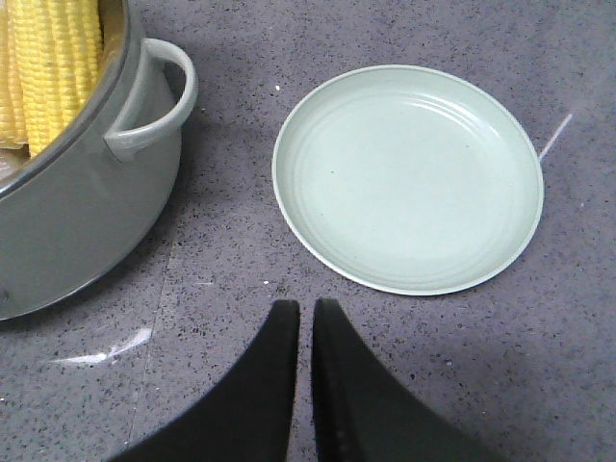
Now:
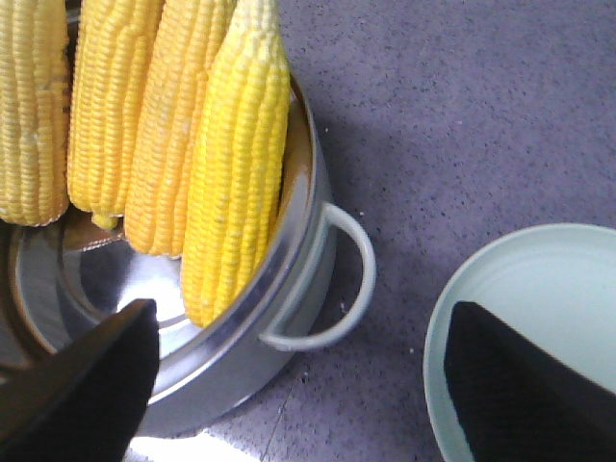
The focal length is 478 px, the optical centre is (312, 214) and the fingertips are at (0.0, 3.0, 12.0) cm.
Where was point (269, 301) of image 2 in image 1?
[104, 94]
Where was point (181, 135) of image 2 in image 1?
out of view
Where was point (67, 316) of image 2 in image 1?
out of view
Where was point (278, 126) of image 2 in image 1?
out of view
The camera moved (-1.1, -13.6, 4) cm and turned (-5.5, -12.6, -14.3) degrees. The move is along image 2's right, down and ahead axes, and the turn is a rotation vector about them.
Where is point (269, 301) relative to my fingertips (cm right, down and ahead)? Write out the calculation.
Match in image 1: (104, 94)
Lens distortion: small
Without the rotation = (104, 94) rotated by (5.5, 12.6, 14.3) degrees = (254, 19)
Parallax in y = 19 - 301 = -282 px
Pixels from centre = 19 - 214 = -195 px
Depth = (focal length * move down - pixels from centre * move ahead) / parallax = (478 * (-13.6) - (-195) * 4) / (-282) = (-6500.8 - (-780)) / (-282) = -5720.8 / (-282) = 20.3 cm
Right of the camera = (x - centre x) * depth / focal length = (269 - 312) * 20.3 / 478 = -1.8 cm
Down from the camera = (y - centre y) * depth / focal length = (301 - 214) * 20.3 / 478 = 3.7 cm
From the fingertips = (right, down, depth) - fingertips = (-1.8, 3.7, 20.3) - (0.0, 3.0, 12.0) = (-1.8, 0.7, 8.3) cm
Between the fingers? no
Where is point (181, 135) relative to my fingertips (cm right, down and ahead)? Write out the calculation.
Match in image 1: out of view, so can't triangulate
Depth ≈ 25.0 cm
Right of the camera = (x - centre x) * depth / focal length = (181 - 312) * 25.0 / 478 = -6.9 cm
Down from the camera = (y - centre y) * depth / focal length = (135 - 214) * 25.0 / 478 = -4.1 cm
From the fingertips = (right, down, depth) - fingertips = (-6.9, -4.1, 25.0) - (0.0, 3.0, 12.0) = (-6.9, -7.1, 13.0) cm
Between the fingers? no
